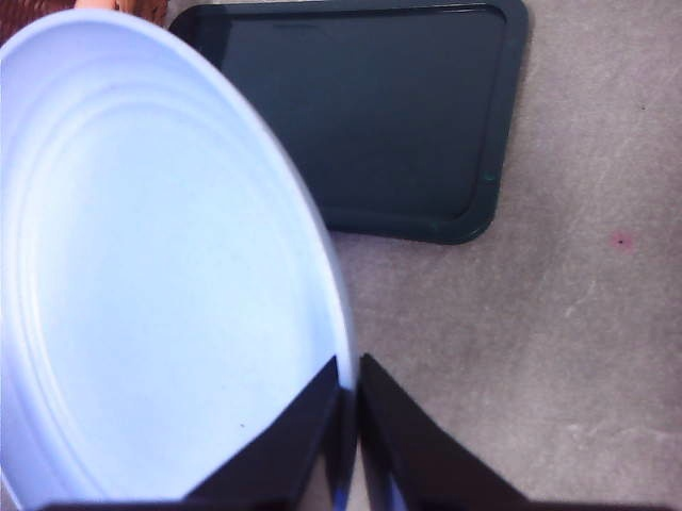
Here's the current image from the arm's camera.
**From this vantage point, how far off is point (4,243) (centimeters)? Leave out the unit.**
19.6

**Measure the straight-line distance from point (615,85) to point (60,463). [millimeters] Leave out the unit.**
324

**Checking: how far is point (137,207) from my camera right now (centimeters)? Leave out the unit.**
16.6

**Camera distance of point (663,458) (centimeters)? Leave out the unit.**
21.2

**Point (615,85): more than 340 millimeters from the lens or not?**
no

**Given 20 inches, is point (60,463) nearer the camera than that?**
yes

